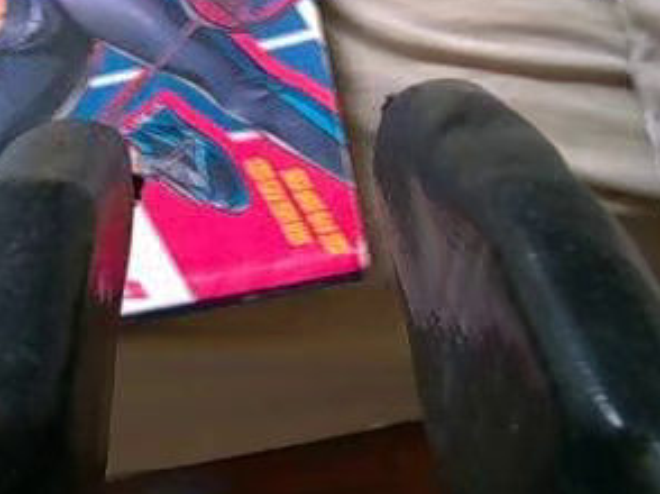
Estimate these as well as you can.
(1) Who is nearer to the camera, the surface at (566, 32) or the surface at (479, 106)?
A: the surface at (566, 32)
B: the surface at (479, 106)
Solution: B
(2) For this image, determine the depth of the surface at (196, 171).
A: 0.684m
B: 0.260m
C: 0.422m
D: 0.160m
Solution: B
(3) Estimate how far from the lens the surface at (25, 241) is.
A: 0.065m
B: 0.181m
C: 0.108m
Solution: A
